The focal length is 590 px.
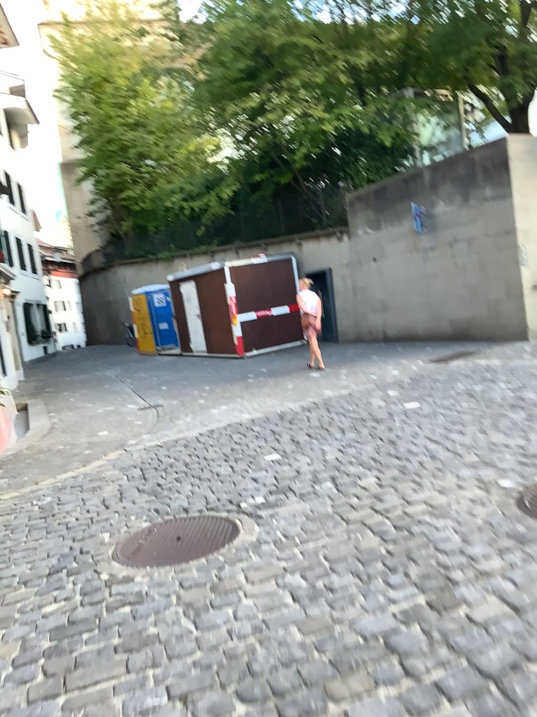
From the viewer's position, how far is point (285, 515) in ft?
11.5

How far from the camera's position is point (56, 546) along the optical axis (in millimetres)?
3594

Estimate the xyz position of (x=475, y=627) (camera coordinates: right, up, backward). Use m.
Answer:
(0.74, -0.99, -2.11)

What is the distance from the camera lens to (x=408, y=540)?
2895mm

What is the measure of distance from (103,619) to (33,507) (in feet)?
7.13

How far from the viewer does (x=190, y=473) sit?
4758mm

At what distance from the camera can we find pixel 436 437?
4.72m

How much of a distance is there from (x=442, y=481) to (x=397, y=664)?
184 cm

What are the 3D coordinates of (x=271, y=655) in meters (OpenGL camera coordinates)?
(0.01, -1.09, -2.12)

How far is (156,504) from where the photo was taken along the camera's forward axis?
4.09 metres

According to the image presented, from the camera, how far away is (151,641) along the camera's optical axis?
234cm

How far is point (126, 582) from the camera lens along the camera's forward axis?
290 centimetres

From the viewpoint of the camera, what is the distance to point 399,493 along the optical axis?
3.60 meters

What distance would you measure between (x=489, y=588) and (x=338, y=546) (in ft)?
2.63

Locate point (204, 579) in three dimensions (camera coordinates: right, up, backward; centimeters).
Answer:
(-30, -108, -280)
